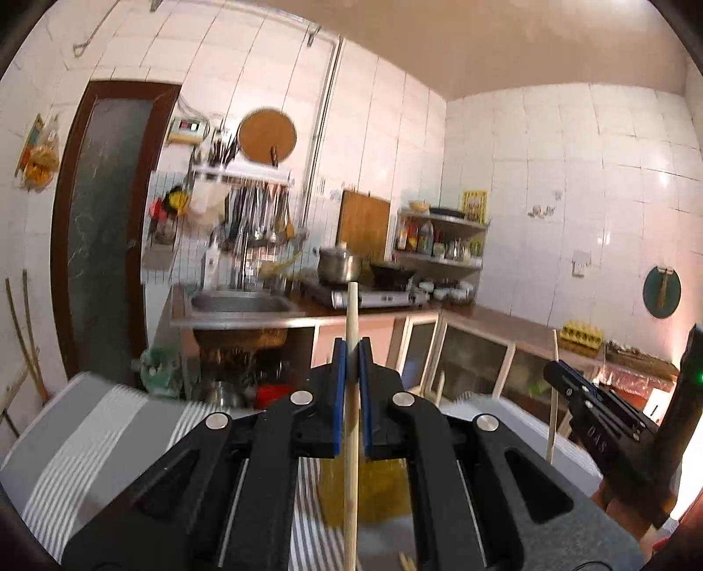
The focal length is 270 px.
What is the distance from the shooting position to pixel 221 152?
1204mm

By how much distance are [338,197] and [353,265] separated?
57.8 cm

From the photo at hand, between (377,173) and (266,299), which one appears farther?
(377,173)

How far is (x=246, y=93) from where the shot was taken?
123.0 cm

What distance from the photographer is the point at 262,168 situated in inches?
54.19

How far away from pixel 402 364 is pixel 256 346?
88.6cm

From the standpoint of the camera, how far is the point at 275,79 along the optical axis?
51.28 inches

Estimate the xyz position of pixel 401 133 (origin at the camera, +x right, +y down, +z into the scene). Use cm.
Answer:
(41.5, -119.4, 196.4)

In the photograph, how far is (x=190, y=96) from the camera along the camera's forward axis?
1048 millimetres

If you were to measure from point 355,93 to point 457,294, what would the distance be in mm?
1664

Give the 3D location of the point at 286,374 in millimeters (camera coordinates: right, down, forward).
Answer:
(-350, 511, 1380)

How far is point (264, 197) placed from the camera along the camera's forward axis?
55.51 inches

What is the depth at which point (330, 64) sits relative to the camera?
4.815ft

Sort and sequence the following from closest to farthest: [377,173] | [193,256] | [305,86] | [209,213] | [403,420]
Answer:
[403,420], [209,213], [193,256], [305,86], [377,173]

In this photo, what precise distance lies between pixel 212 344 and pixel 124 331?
0.71m

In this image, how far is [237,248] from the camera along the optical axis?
4.331 ft

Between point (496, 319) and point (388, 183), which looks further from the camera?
point (388, 183)
